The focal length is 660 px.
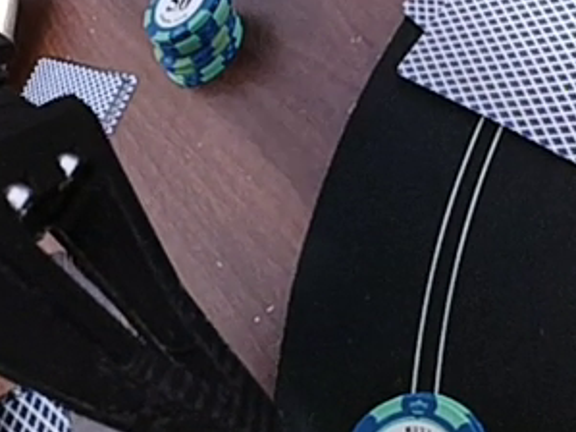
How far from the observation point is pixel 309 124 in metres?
0.23

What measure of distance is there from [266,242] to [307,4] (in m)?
0.10

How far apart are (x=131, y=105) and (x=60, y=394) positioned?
8.60 inches

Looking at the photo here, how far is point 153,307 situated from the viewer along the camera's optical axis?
0.391ft

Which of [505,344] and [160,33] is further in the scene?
[160,33]

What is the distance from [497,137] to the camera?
0.19m

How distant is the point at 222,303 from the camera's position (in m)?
0.22

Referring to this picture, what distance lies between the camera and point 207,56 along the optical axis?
25.8 cm

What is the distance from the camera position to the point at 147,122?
0.28 m

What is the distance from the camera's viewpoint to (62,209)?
0.12 metres

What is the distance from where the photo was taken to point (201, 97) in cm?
26.6

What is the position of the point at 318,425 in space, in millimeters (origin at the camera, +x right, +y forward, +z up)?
(9, 186, -61)

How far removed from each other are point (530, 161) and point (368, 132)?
56 mm

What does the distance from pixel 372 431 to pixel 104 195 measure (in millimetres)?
97

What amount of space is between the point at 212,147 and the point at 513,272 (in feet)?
0.42

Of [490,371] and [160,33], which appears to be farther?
[160,33]

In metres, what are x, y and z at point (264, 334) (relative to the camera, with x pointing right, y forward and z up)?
(-0.007, 0.210, -0.038)

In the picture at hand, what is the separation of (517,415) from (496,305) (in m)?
0.03

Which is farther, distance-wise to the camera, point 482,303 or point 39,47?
point 39,47

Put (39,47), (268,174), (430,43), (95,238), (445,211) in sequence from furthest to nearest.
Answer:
(39,47), (268,174), (430,43), (445,211), (95,238)

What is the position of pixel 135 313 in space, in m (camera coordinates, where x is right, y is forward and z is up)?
(-0.028, 0.120, -0.018)

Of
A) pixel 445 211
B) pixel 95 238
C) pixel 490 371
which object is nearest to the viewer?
pixel 95 238

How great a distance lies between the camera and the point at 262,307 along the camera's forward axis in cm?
21.4
